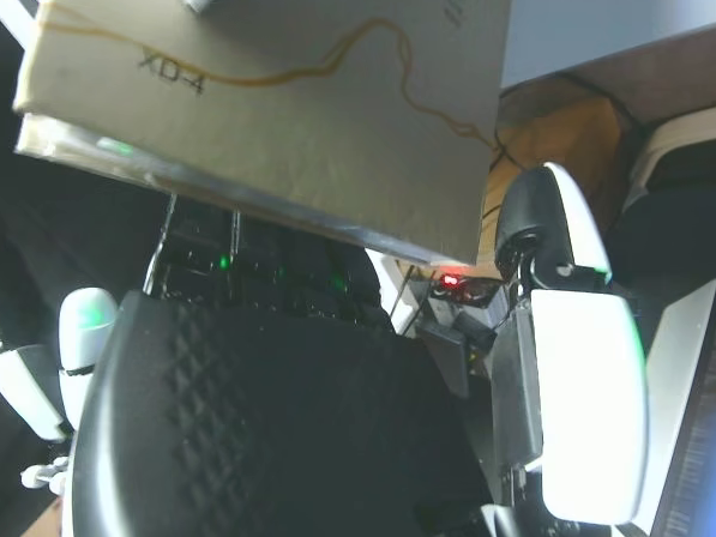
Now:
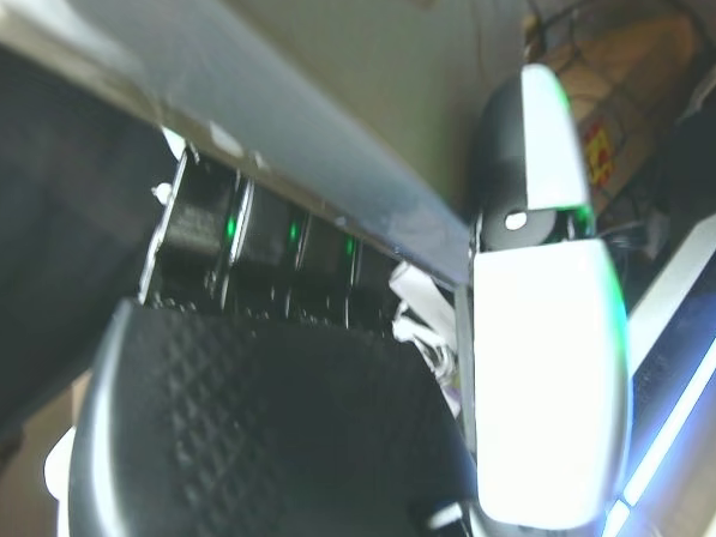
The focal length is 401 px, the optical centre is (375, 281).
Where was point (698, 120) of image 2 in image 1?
[645, 204]
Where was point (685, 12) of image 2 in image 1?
[605, 95]
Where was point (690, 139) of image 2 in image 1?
[641, 224]
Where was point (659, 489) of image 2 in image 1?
out of view
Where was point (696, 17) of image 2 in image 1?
[617, 98]
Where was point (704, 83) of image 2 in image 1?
[642, 164]
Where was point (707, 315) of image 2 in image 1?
out of view
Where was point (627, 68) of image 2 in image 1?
[558, 160]
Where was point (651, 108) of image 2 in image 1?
[592, 196]
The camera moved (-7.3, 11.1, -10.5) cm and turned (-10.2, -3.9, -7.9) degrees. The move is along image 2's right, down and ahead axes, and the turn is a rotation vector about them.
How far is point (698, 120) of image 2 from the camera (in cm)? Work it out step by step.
Match in image 1: (645, 204)
Lens distortion: too large to triangulate
Depth by eye ≈ 63.8 cm
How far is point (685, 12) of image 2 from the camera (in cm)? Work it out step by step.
Match in image 1: (605, 95)
Lens distortion: too large to triangulate
Depth by eye ≈ 66.6 cm
